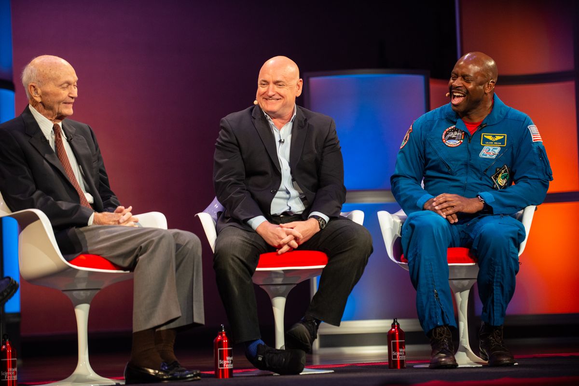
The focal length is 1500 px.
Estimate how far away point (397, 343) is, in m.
6.832
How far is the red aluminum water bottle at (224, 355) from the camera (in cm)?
643.7
